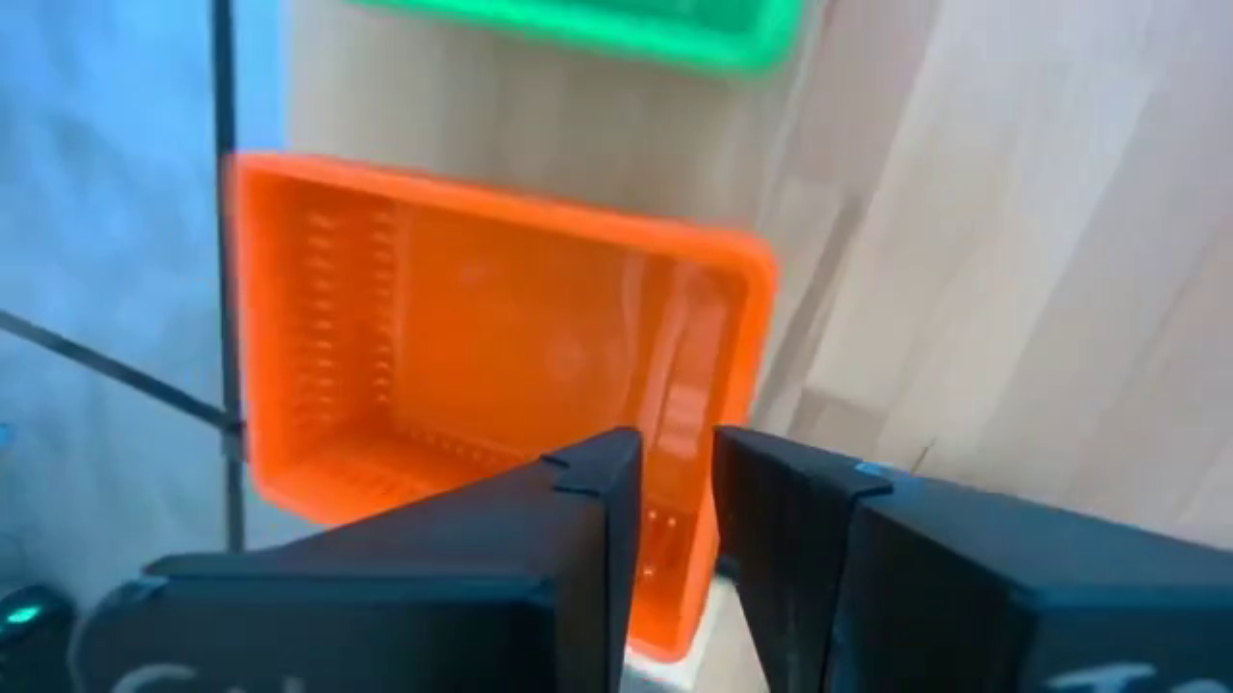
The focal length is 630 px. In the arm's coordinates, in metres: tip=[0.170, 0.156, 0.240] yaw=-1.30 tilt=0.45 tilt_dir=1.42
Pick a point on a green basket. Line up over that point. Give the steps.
Green basket: pixel (729, 45)
Going straight down, the gripper lands at: (832, 315)
Gap right in the image ~ 0.000 m
Gap up in the image ~ 0.077 m
Image right, in the arm's axes = (cos(yaw), sin(yaw)) = (cos(-1.30), sin(-1.30)) = (0.267, -0.964)
Image up, in the arm's axes = (-sin(yaw), cos(yaw)) = (0.964, 0.267)
Move = gap right * image right + gap up * image up = 0.000 * (0.267, -0.964) + 0.077 * (0.964, 0.267) = (0.074, 0.021) m
Target = tip + move = (0.170, 0.156) + (0.074, 0.021) = (0.244, 0.177) m
Length of the move = sqrt(0.074**2 + 0.021**2) = 0.077 m
Lined up before moving (within 0.02 m)? 0.077 >= 0.02, so no
